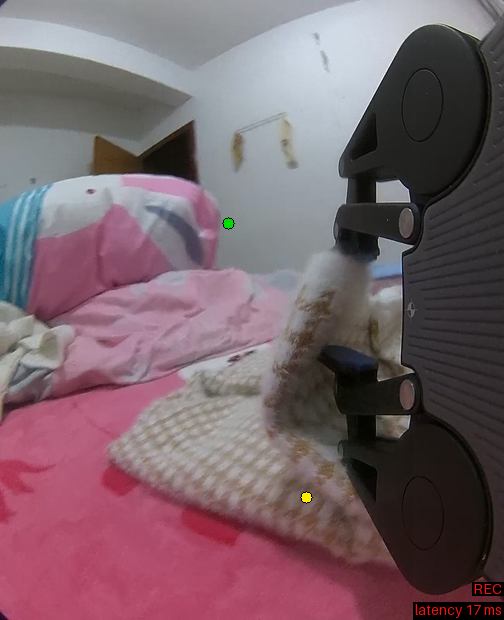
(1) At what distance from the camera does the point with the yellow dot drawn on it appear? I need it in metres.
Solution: About 0.12 metres
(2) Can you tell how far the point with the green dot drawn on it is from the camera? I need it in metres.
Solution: About 2.05 metres
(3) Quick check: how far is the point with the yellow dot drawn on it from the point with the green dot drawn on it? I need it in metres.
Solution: About 2.07 metres
